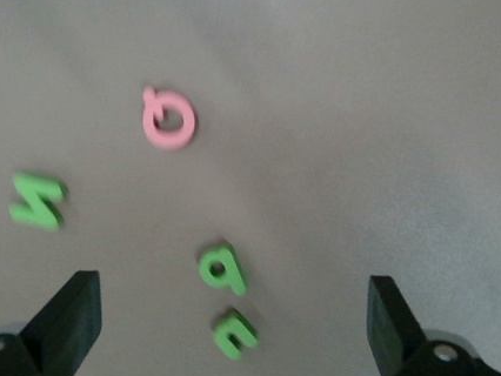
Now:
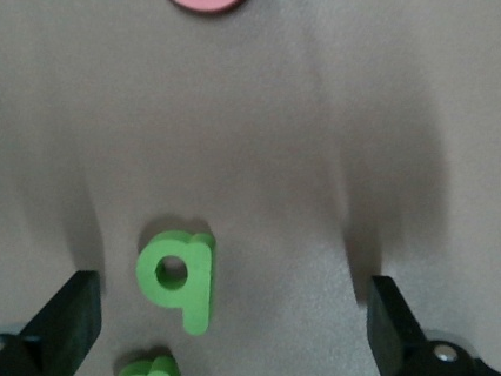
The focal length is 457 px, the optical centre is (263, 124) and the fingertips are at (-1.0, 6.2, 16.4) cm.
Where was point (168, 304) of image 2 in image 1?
[222, 285]
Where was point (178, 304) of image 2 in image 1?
[227, 283]
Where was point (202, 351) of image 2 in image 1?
[252, 304]
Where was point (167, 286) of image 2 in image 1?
[217, 276]
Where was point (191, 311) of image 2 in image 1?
[235, 285]
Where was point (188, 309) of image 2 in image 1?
[233, 284]
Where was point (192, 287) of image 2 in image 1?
[230, 273]
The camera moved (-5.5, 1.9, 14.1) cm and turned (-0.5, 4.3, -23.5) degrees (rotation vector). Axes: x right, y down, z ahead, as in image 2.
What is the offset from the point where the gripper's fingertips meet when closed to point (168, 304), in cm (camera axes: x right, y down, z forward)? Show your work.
Match in image 1: (222, 285)
Lens distortion: small
With the camera's turn undone = (222, 285) rotated by (0.5, -4.3, 23.5) degrees = (127, 246)
Shift in y = 246 - 304 = -58 px
Pixels from centre = 246 - 124 = 122 px
Depth = (focal length · move down - pixels from centre · move ahead) / shift = (457 · 1.9 - 122 · 14.1) / (-58) = (868.3 - 1720.2) / (-58) = -851.9 / (-58) = 14.7 cm
Right of the camera = (x - centre x) · depth / focal length = (168 - 263) · 14.7 / 457 = -3.1 cm
Down from the camera = (y - centre y) · depth / focal length = (304 - 124) · 14.7 / 457 = 5.8 cm
Offset = (right, down, depth) - fingertips = (-3.1, 5.8, 14.7) - (-1.0, 6.2, 16.4) = (-2.1, -0.4, -1.7) cm
Between the fingers? maybe
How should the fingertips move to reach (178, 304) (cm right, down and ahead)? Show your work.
Match in image 1: (227, 283)
Lens distortion: small
With the camera's turn undone = (227, 283) rotated by (0.5, -4.3, 23.5) degrees = (133, 246)
Shift in y = 246 - 304 = -58 px
Pixels from centre = 246 - 124 = 122 px
Depth = (focal length · move down - pixels from centre · move ahead) / shift = (457 · 1.9 - 122 · 14.1) / (-58) = (868.3 - 1720.2) / (-58) = -851.9 / (-58) = 14.7 cm
Right of the camera = (x - centre x) · depth / focal length = (178 - 263) · 14.7 / 457 = -2.7 cm
Down from the camera = (y - centre y) · depth / focal length = (304 - 124) · 14.7 / 457 = 5.8 cm
Offset = (right, down, depth) - fingertips = (-2.7, 5.8, 14.7) - (-1.0, 6.2, 16.4) = (-1.7, -0.4, -1.7) cm
Between the fingers? yes
